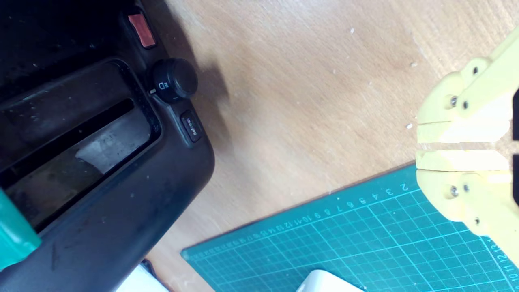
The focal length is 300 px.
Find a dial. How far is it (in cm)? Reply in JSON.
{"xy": [174, 80], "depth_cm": 26.2}
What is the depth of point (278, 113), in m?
0.316
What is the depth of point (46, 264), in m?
0.183
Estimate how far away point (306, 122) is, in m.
0.308
